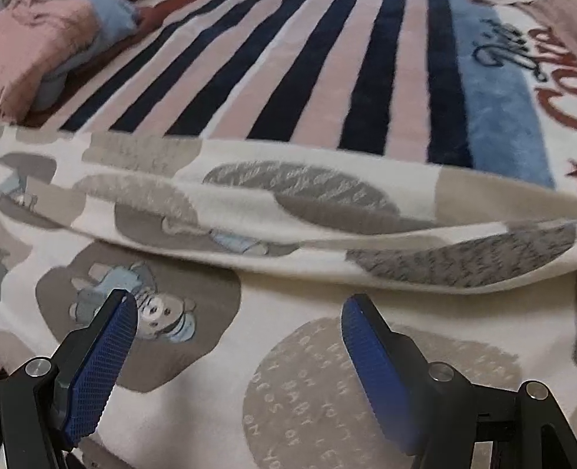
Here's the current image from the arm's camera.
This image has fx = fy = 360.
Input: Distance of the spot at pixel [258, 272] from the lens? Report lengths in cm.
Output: Roughly 18.4 cm.
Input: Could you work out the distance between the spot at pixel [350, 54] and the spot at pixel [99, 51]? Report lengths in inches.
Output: Roughly 12.0 in.
